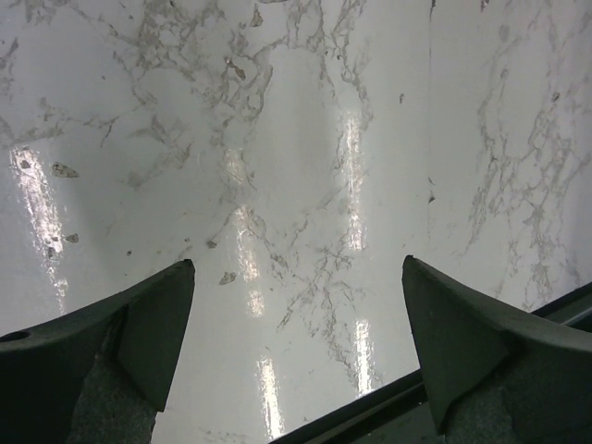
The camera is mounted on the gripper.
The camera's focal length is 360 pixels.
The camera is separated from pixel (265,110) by 0.212 metres.
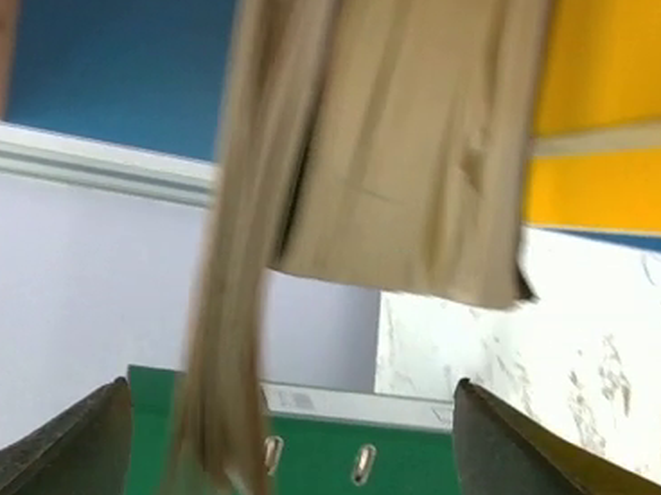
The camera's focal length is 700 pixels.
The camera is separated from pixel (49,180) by 0.859 metres.
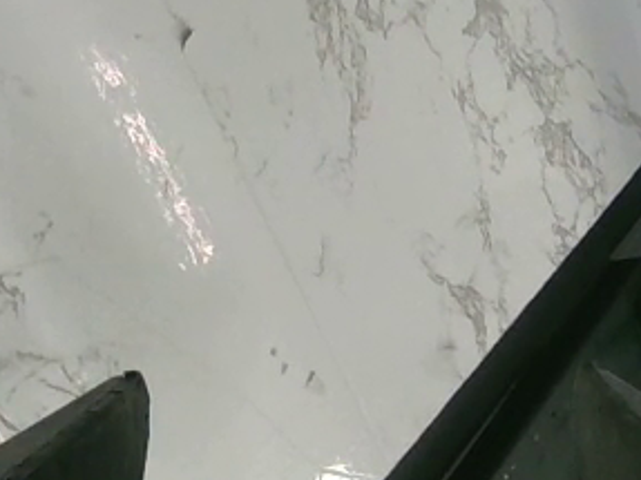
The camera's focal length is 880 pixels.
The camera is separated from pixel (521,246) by 0.364 metres.
